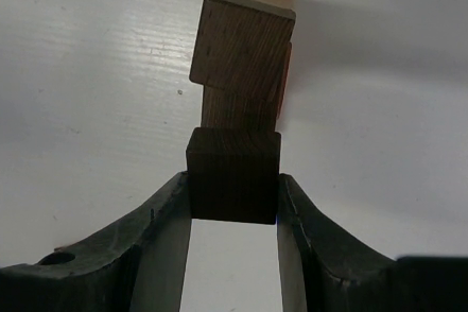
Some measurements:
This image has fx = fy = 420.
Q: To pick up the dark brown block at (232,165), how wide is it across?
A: 2.9 cm.
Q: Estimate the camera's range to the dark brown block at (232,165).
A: 13.4 cm.
